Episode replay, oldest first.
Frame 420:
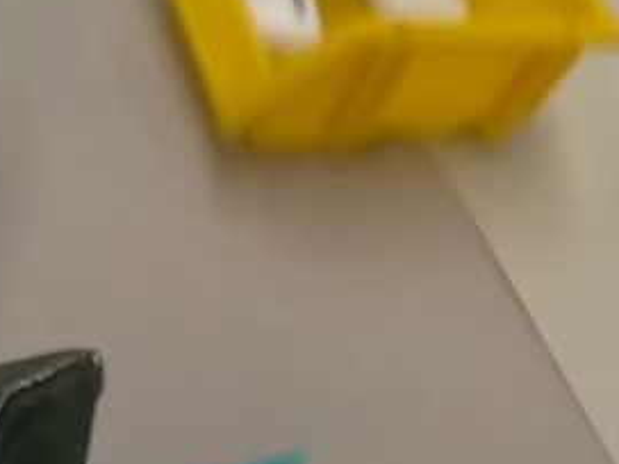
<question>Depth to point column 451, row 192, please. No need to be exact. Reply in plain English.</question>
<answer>0.41 m or so.</answer>
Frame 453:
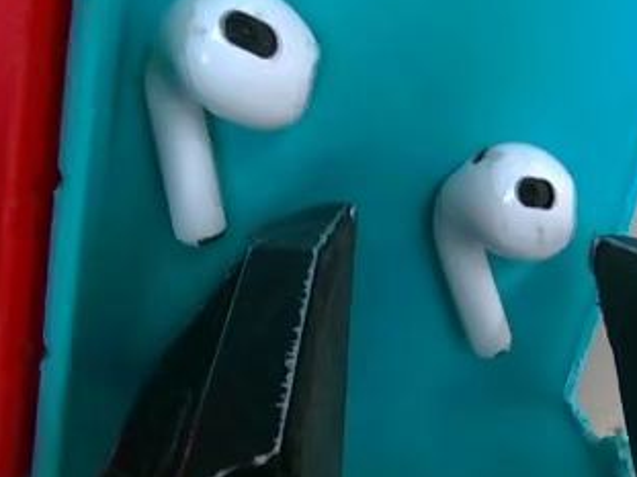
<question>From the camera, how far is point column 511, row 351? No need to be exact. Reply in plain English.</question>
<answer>The camera is 0.11 m from point column 511, row 351.</answer>
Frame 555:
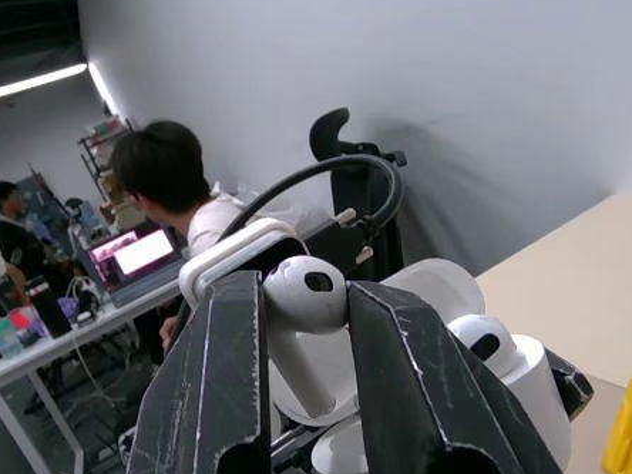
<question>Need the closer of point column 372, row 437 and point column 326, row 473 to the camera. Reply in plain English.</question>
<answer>Point column 372, row 437, I think.</answer>
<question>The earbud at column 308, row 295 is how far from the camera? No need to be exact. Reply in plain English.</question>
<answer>The depth is 0.10 m.</answer>
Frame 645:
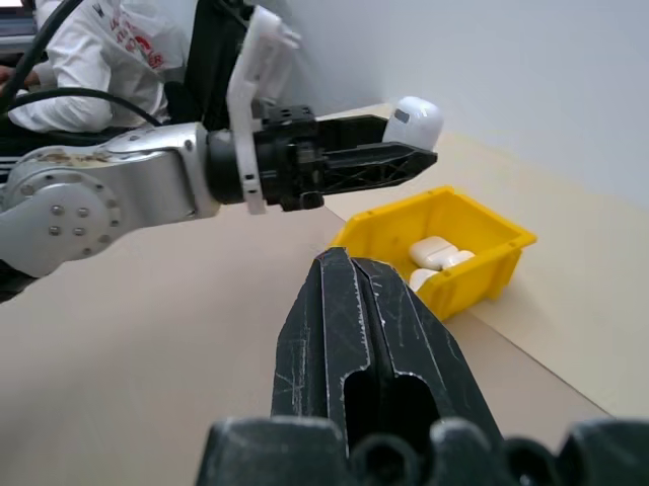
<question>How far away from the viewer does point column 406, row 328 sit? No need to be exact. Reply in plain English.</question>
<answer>Roughly 0.07 m.</answer>
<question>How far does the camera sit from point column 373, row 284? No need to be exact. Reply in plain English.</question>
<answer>0.08 m.</answer>
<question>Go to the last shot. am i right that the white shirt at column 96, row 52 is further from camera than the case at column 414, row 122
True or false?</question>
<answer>true</answer>
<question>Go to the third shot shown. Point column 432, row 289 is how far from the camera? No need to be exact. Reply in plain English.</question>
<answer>Roughly 0.16 m.</answer>
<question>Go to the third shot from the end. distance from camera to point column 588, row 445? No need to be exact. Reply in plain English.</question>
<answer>Somewhere near 0.11 m.</answer>
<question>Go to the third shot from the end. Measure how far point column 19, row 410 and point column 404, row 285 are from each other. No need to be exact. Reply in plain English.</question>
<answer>Estimated: 0.05 m.</answer>
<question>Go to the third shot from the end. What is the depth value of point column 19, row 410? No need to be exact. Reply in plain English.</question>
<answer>It's 0.09 m away.</answer>
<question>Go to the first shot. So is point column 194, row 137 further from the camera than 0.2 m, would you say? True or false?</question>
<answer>true</answer>
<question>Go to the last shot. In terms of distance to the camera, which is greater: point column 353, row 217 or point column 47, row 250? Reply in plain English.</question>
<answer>Point column 353, row 217 is further.</answer>
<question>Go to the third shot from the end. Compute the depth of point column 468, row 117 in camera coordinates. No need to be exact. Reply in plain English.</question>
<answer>It's about 0.10 m away.</answer>
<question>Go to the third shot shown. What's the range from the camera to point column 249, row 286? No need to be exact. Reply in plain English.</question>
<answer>I'd estimate 0.09 m.</answer>
